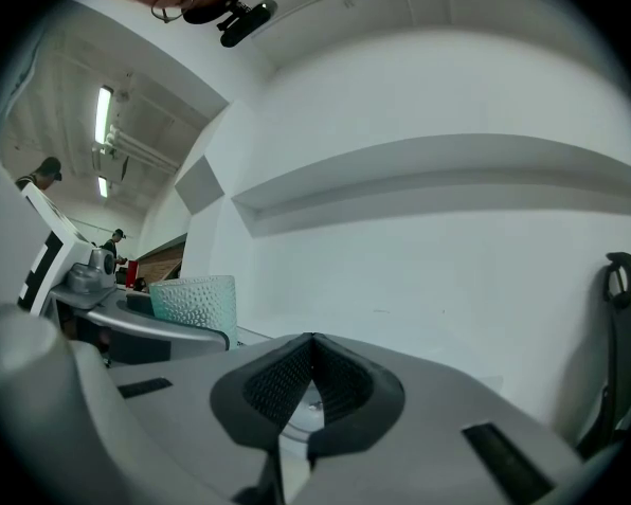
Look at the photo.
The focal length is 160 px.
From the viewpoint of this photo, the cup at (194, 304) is 9.0 centimetres away.
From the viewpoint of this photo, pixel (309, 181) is 53.8 centimetres away.
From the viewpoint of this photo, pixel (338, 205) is 55.5 centimetres away.
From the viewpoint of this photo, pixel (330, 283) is 50.6 centimetres away.
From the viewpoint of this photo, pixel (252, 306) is 64.9 centimetres away.
